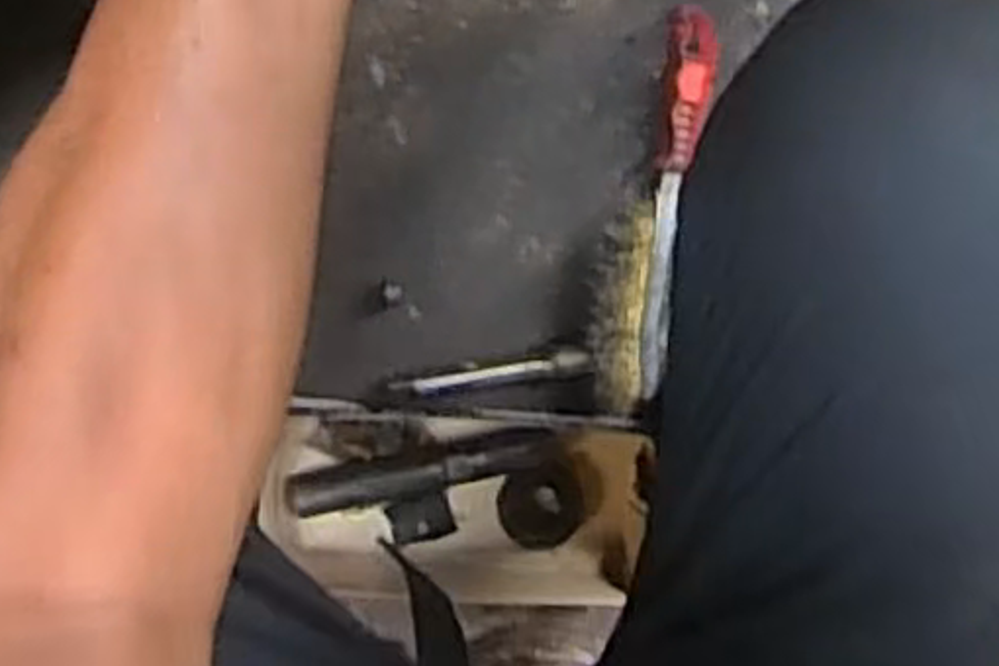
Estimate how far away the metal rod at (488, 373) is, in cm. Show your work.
Endpoints: (387, 391), (591, 357)
Real size ≈ 12.6 cm
Size in pixels = √((591 - 387)² + (391 - 357)²) = 207 px
Focal length ≈ 1340 px
Distance = focal length × real size / size in pixels = 1340 × 12.6 / 207 = 81.6 cm
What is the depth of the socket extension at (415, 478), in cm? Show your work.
Endpoints: (285, 500), (542, 447)
Real size ≈ 16.0 cm
Size in pixels = √((542 - 285)² + (500 - 447)²) = 262 px
Distance = focal length × real size / size in pixels = 1340 × 16.0 / 262 = 81.8 cm
